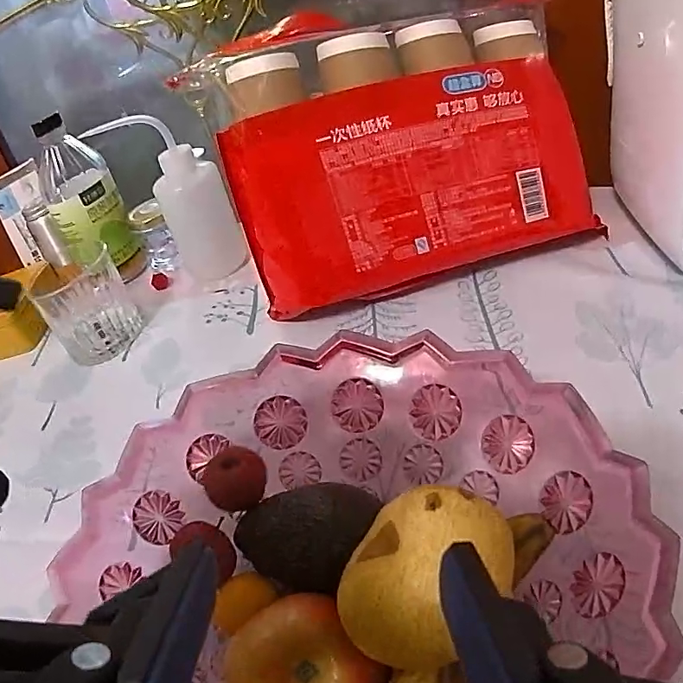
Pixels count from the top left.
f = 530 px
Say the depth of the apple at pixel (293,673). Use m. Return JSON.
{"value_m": 0.190}

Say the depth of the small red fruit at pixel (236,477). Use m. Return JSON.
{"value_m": 0.258}

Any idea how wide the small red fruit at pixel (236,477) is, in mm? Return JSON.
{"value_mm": 33}

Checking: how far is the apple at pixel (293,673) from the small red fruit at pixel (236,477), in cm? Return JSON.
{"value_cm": 10.3}

